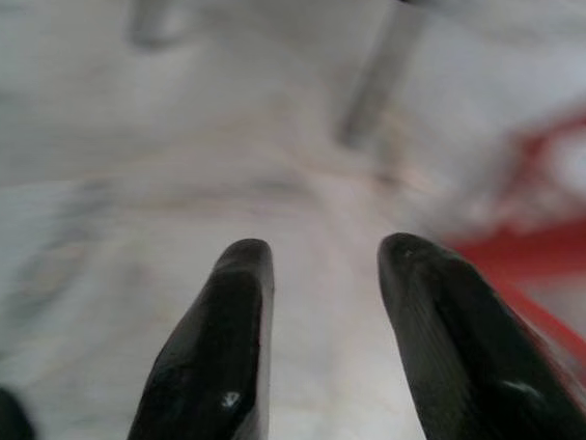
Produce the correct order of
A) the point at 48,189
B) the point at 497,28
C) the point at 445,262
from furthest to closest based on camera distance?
1. the point at 497,28
2. the point at 48,189
3. the point at 445,262

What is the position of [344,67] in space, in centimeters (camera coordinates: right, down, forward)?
(10.3, -30.0, 83.9)

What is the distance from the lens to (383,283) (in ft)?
0.33

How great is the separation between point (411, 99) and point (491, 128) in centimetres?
16.7

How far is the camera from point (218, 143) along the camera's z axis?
793 mm

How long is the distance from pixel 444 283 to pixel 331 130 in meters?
0.77

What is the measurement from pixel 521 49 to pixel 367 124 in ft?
1.22

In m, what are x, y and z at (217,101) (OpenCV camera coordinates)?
(-0.145, -0.227, 0.807)

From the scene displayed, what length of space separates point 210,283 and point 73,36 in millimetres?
933

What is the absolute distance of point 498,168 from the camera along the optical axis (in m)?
0.82

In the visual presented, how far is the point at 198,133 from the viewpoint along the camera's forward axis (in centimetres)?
79.5

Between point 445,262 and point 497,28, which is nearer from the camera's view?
point 445,262

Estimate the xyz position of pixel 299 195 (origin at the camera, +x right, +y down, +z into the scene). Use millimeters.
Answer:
(12, -44, 783)

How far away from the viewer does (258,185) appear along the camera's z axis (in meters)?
0.78

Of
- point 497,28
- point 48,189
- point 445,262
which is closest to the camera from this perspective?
point 445,262

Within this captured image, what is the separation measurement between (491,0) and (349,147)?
46.1cm

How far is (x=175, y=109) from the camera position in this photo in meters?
0.80

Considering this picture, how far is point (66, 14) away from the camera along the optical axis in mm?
828

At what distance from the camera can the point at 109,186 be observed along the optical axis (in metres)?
0.77

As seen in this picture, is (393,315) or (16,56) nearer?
(393,315)

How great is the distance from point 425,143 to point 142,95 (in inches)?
21.75

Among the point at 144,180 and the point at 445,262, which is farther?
the point at 144,180

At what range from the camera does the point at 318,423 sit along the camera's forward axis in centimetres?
64.5
